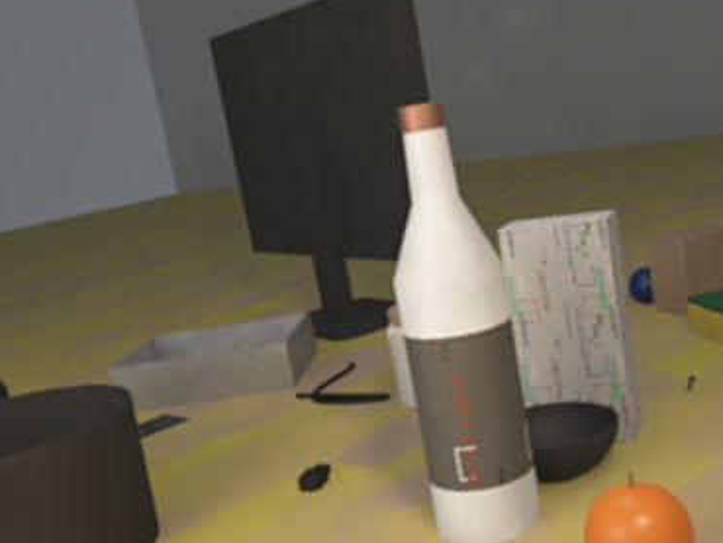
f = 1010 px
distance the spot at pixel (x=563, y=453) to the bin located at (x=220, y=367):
22.3 in
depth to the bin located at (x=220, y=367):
47.5 in
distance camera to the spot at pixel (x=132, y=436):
31.4 in
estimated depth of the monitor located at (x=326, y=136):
57.1 in
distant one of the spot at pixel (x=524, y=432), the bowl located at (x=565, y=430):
the bowl located at (x=565, y=430)
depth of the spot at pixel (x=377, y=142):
52.8 in
